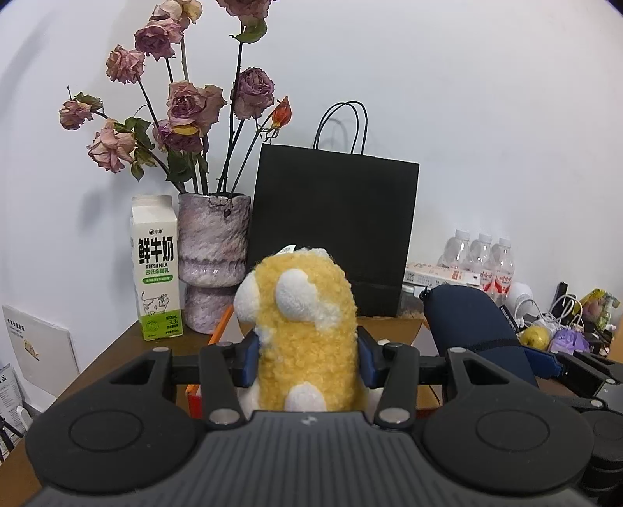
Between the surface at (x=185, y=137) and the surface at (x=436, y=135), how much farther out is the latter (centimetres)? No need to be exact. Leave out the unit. 19
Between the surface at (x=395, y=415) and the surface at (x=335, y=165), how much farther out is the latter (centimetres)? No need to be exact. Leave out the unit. 37
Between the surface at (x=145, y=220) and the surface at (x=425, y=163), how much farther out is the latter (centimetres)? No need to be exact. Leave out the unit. 14
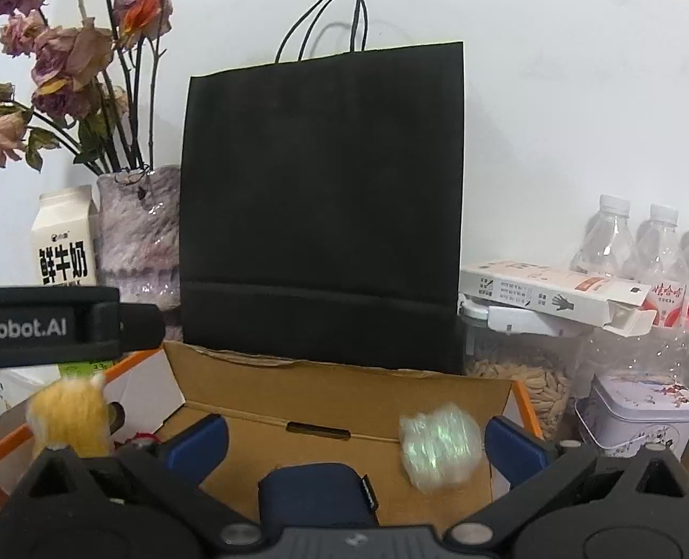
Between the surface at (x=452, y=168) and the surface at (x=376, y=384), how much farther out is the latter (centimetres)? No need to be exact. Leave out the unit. 4
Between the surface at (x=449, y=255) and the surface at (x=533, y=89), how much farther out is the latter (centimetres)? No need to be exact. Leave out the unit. 6
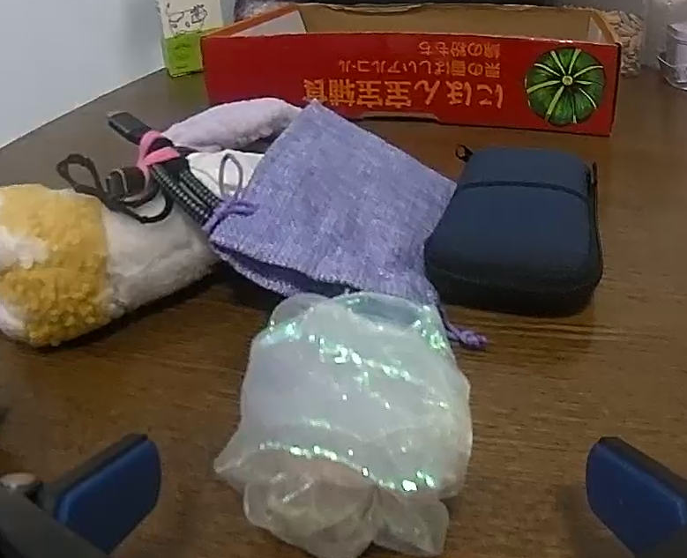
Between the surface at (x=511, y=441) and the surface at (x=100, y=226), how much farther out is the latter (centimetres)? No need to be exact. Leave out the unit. 5
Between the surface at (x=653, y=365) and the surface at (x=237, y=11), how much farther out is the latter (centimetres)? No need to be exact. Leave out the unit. 52
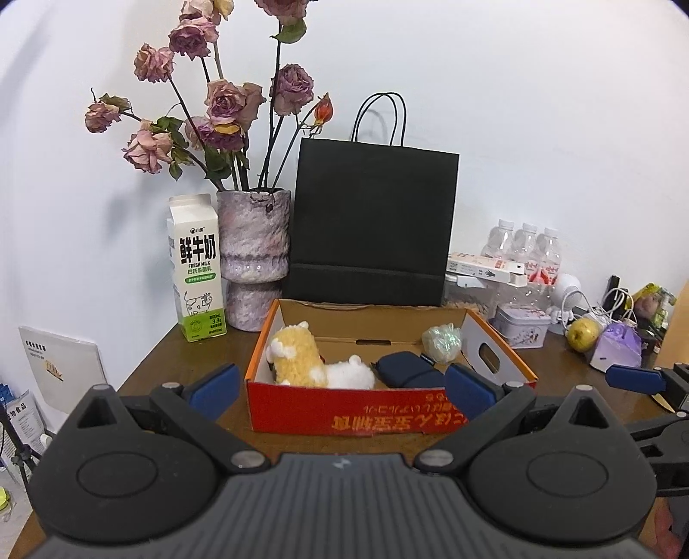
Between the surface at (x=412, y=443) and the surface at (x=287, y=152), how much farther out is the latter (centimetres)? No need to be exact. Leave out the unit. 20
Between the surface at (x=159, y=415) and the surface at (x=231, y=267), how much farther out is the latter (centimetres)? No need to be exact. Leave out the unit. 41
